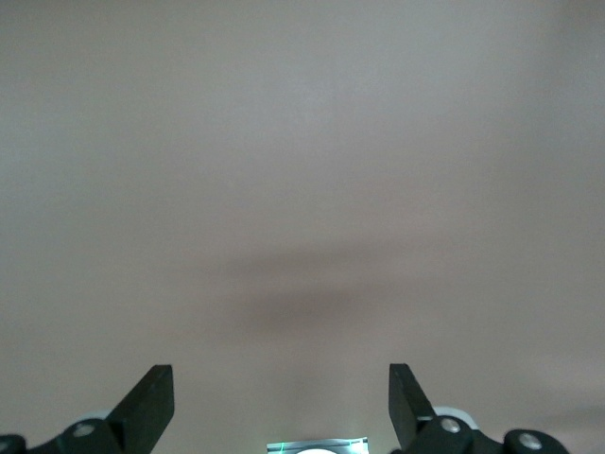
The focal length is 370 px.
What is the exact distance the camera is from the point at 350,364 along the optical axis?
670mm

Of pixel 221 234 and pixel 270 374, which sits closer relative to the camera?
pixel 221 234

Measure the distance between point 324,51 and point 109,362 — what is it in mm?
668

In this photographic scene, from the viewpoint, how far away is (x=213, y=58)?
0.57 metres

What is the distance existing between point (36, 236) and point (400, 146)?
644 mm

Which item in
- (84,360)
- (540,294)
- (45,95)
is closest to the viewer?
(45,95)

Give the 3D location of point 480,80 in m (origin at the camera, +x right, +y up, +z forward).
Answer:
(0.276, 0.236, 0.572)

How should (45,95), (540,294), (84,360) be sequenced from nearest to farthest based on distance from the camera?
(45,95) < (540,294) < (84,360)

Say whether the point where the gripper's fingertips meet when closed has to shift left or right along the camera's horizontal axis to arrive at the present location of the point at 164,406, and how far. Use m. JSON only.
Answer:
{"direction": "left", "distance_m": 0.045}

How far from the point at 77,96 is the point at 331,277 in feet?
1.69

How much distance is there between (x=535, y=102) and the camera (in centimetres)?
57.6

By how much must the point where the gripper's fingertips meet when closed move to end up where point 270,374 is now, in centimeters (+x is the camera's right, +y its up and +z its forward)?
(-5.4, -20.3, 51.3)

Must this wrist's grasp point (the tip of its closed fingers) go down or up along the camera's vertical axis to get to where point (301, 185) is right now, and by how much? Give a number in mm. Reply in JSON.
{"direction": "up", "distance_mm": 137}

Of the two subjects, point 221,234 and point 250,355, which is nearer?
point 221,234

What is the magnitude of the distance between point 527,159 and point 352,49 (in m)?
0.34

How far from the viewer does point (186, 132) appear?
59.7cm

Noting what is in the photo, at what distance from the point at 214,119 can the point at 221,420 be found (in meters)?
0.55

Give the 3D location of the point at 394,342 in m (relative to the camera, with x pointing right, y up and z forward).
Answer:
(0.161, -0.202, 0.660)

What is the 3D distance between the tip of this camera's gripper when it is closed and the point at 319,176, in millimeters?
468

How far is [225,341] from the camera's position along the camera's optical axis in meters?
0.67

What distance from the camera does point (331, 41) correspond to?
0.56 meters

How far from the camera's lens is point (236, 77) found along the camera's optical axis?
0.58m

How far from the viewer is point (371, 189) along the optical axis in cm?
60.8

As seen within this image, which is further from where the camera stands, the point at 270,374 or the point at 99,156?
the point at 270,374

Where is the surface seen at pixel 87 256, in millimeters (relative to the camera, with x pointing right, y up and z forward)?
(-384, -45, 641)

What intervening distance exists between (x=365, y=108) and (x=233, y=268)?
0.35m

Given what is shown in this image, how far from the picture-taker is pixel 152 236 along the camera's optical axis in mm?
632
